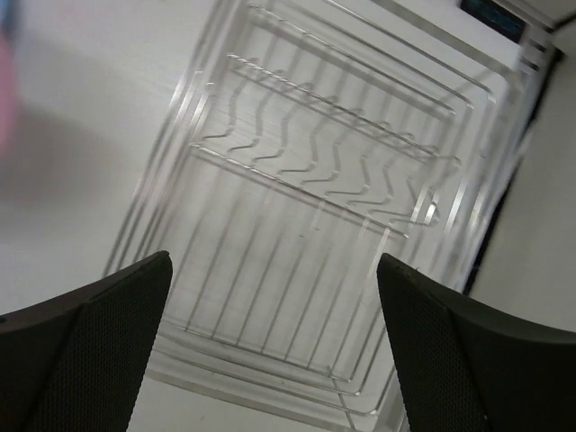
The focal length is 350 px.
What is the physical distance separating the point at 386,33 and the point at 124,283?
452 millimetres

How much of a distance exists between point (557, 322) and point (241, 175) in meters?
0.401

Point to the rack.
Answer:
(315, 207)

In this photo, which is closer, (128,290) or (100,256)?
(128,290)

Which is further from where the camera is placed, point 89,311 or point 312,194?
point 312,194

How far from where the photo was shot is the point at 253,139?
1.367ft

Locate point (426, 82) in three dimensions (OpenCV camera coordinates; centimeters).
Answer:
(17.8, -18.0, 45.2)

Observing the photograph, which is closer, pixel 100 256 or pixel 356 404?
pixel 100 256

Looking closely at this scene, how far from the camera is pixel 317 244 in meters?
0.437

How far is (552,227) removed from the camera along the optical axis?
45.1 cm

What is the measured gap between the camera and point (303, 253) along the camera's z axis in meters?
0.434

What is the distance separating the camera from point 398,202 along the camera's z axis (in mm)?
454

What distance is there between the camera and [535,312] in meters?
0.429

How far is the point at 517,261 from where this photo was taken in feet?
1.575

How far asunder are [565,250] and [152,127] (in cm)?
51.1

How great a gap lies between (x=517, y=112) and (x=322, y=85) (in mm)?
325

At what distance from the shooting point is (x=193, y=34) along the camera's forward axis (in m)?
0.400

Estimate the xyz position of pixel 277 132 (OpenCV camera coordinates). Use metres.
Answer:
(-0.013, -0.106, 0.421)
